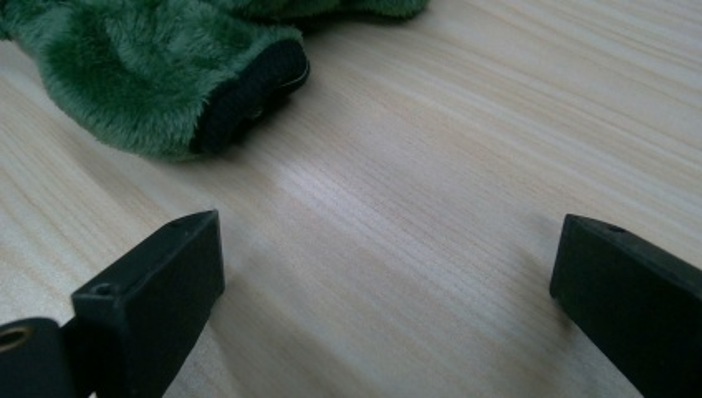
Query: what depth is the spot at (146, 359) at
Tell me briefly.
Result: 0.057 m, roughly.
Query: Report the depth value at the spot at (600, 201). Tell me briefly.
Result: Roughly 0.111 m.
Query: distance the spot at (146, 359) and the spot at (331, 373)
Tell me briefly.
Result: Approximately 0.047 m.
